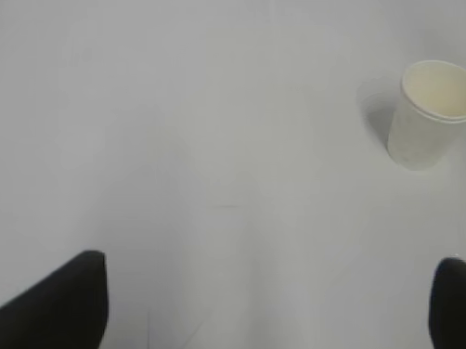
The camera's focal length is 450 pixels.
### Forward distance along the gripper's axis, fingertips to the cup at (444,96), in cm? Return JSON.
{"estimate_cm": 31.9}

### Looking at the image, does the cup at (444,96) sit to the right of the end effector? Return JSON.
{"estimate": true}

